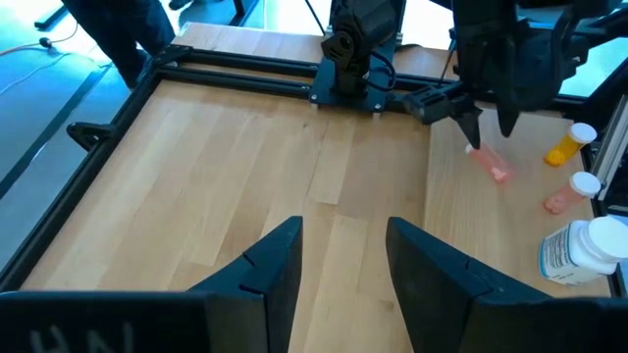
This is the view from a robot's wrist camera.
Prompt: Is the white cap located at x=583, y=133 closest to the right or left edge of the photo?
Response: right

Prompt: Answer false or true: in the wrist camera view, the gripper is to the right of the white cap located at x=583, y=133.
Response: false

